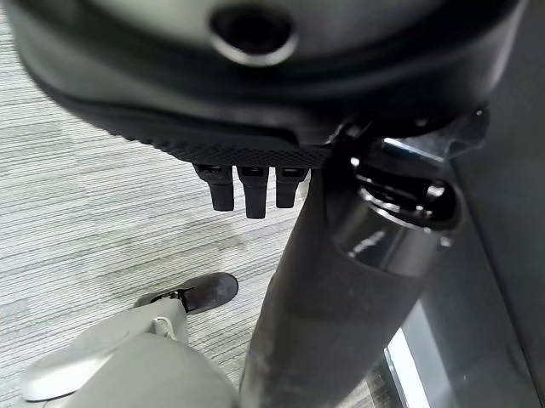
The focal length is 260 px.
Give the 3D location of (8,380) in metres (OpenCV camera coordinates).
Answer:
(-0.453, 0.274, 0.406)

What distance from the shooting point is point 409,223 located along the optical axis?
0.053 metres

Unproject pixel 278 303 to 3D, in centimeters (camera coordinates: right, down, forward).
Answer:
(-0.2, 2.6, 7.4)

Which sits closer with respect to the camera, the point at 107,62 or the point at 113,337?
the point at 107,62

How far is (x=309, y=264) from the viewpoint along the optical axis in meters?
0.063

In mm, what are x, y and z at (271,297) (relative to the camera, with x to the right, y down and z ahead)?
(-4, 26, 80)

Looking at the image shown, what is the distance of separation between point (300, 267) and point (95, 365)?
216mm

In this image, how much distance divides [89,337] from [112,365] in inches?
3.97

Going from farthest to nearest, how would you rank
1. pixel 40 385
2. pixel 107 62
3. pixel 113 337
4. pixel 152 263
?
1. pixel 152 263
2. pixel 113 337
3. pixel 40 385
4. pixel 107 62

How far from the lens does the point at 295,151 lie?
67 millimetres

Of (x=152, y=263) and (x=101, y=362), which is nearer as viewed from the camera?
(x=101, y=362)

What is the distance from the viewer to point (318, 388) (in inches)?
2.91

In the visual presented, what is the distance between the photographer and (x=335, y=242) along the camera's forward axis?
5.8cm

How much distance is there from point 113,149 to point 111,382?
19.77 inches

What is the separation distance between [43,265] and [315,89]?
59.6 centimetres

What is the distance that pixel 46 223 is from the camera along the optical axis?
1.512ft

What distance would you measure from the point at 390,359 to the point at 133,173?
60.9 centimetres

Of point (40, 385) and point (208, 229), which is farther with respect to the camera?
point (208, 229)

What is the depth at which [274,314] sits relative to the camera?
76mm

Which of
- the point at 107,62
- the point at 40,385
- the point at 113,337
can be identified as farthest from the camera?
the point at 113,337

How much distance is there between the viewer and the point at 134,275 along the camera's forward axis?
494 millimetres

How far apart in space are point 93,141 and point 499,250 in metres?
0.879

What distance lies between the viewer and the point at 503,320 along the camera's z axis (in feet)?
1.841
